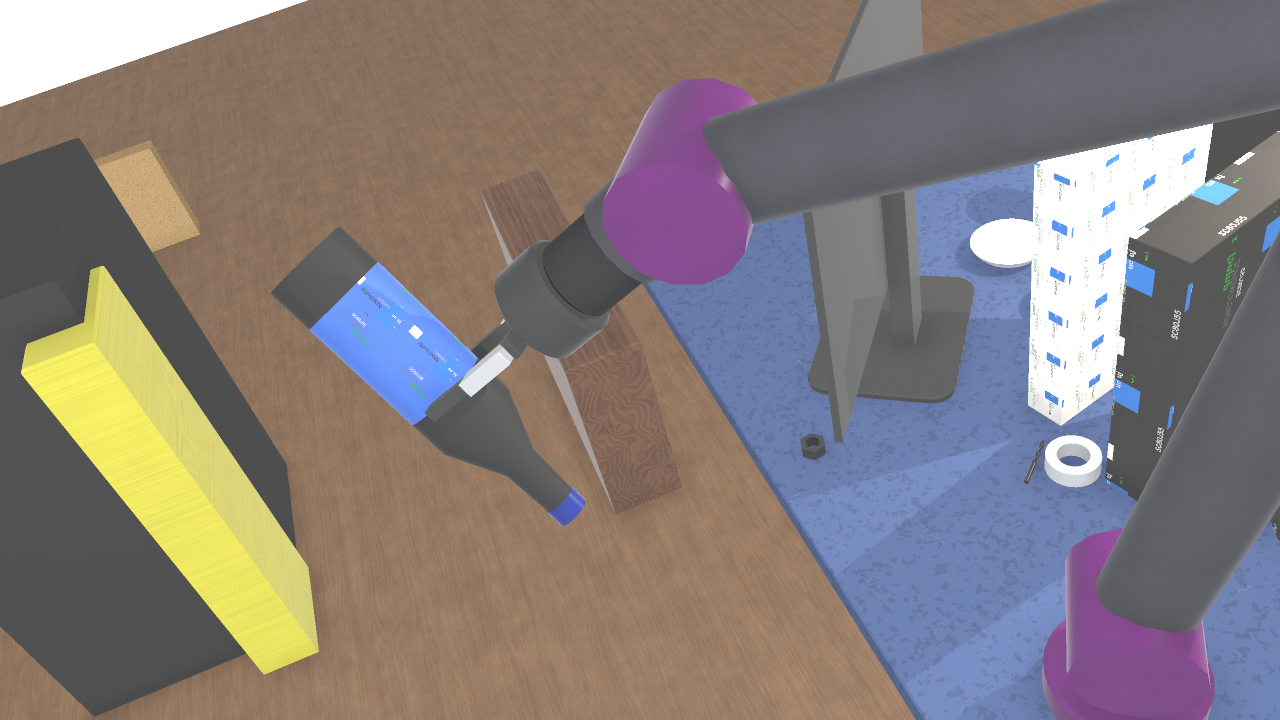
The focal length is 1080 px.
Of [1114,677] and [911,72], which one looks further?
[1114,677]

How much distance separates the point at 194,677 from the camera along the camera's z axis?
6.921 feet

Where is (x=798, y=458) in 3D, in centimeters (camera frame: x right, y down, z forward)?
(17.7, 11.0, 119.9)

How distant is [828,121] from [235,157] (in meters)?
3.571

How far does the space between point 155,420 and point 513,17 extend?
290.8 centimetres

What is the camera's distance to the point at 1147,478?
1.031 metres

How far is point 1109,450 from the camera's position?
105.6 centimetres

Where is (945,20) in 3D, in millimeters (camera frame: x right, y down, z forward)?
(973, -1082, 3432)

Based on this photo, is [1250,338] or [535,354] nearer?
[1250,338]

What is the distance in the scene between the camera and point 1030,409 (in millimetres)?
1179

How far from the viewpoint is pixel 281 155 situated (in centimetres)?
374.5

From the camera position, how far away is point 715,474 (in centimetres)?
220.9

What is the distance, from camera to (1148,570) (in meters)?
0.768

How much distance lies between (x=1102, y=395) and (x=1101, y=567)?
1.212 ft

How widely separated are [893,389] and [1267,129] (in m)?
0.830

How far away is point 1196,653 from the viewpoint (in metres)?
0.796

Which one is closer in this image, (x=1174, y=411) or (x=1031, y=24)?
(x=1031, y=24)
